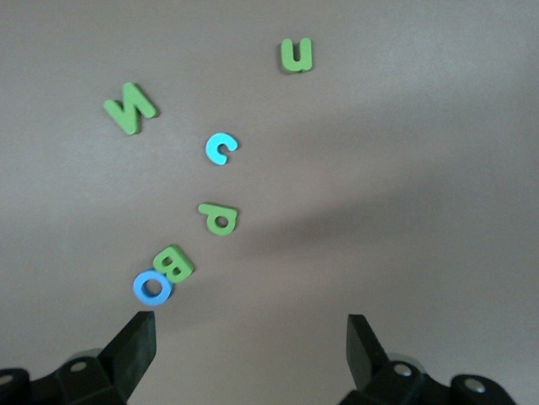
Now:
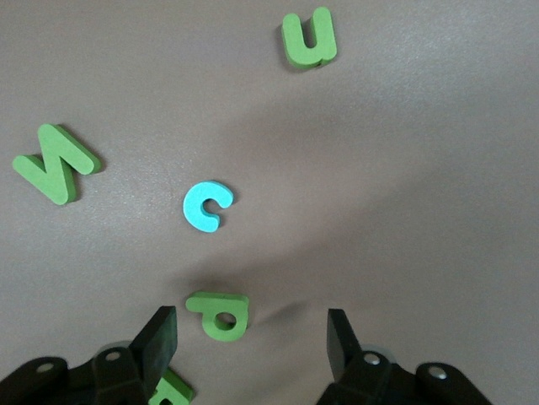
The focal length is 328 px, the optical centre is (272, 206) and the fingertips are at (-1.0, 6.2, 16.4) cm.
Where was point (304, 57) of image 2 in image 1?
[291, 66]
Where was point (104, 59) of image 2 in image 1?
[168, 47]
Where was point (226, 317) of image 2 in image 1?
[222, 220]
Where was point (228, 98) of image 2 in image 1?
[242, 83]
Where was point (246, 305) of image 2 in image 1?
[236, 214]
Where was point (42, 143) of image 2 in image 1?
[124, 94]
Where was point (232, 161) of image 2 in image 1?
[239, 123]
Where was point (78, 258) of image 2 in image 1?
[133, 171]
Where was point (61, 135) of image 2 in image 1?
[136, 91]
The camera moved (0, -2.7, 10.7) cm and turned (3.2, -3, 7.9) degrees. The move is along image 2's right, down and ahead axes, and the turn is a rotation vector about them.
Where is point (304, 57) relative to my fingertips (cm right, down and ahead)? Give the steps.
In image 1: (291, 66)
Lens distortion: small
With the camera's turn undone = (291, 66) rotated by (-3.2, 3, -7.9) degrees = (290, 84)
Shift in y = 84 − 57 = 27 px
Pixels from centre = 84 − 206 = -122 px
Depth = (focal length × move down − pixels from centre × move ahead) ÷ shift = (328 × (-2.7) − (-122) × 10.7) ÷ 27 = (-885.6 − (-1305.4)) ÷ 27 = 419.8 ÷ 27 = 15.5 cm
Right of the camera = (x − centre x) × depth ÷ focal length = (304 − 272) × 15.5 ÷ 328 = 1.5 cm
Down from the camera = (y − centre y) × depth ÷ focal length = (57 − 206) × 15.5 ÷ 328 = -7.0 cm
From the fingertips = (right, down, depth) − fingertips = (1.5, -7.0, 15.5) − (-1.0, 6.2, 16.4) = (2.5, -13.2, -0.9) cm
Would closing now pinch that exact spot? no
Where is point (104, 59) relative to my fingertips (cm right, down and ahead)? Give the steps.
In image 1: (168, 47)
Lens distortion: small
With the camera's turn undone = (168, 47) rotated by (-3.2, 3, -7.9) degrees = (170, 85)
Shift in x = 170 − 104 = 66 px
Pixels from centre = 170 − 272 = -102 px
Depth = (focal length × move right − pixels from centre × move ahead) ÷ shift = (328 × 0 − (-102) × 10.7) ÷ 66 = (0 − (-1091.4)) ÷ 66 = 1091.4 ÷ 66 = 16.5 cm
Right of the camera ≈ -8.6 cm
Down from the camera ≈ -7.5 cm
From the fingertips = (right, down, depth) − fingertips = (-8.6, -7.5, 16.5) − (-1.0, 6.2, 16.4) = (-7.6, -13.7, 0.1) cm
Would closing now pinch that exact spot? no
